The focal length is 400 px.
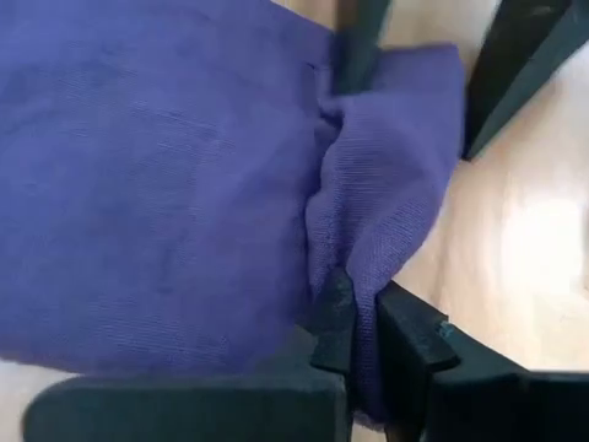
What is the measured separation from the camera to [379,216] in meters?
0.11

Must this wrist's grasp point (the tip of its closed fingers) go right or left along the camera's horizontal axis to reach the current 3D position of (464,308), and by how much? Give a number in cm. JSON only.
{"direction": "right", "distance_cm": 3.7}

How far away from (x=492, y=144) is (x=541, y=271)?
0.05 m

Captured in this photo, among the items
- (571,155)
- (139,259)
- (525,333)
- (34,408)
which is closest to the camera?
(34,408)

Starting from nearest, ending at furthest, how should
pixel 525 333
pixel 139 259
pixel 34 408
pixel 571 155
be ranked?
pixel 34 408 → pixel 139 259 → pixel 525 333 → pixel 571 155

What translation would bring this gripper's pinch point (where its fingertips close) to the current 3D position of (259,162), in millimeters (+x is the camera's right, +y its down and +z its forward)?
(-26, -37, 7)

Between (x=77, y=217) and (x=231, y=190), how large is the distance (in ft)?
0.12

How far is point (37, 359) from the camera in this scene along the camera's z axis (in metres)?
0.09

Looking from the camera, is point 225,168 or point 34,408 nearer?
point 34,408

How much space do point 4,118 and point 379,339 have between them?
10.3cm

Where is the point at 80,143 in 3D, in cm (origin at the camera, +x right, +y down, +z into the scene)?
(-5.4, -2.0, 10.4)

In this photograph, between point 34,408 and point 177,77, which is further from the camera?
point 177,77

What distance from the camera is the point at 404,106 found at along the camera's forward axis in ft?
0.39

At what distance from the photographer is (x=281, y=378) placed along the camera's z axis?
0.04 metres

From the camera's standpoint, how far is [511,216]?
0.13 metres

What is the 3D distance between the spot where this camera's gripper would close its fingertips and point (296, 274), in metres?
0.02

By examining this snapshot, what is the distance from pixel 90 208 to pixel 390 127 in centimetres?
8.3

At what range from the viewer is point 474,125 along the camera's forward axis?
120 millimetres

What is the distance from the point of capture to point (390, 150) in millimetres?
112

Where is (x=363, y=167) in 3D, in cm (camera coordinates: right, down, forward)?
(2.0, -1.5, 11.2)

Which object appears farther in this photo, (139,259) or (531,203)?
(531,203)

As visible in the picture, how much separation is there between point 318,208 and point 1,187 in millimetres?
77

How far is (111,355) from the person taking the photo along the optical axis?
0.09m

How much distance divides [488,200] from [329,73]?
6.9 cm

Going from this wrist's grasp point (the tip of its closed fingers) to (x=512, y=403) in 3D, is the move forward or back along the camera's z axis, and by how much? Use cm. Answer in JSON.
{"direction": "back", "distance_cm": 7.2}

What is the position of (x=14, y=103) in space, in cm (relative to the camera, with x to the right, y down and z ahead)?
(-6.9, -2.9, 10.2)

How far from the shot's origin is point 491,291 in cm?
12.5
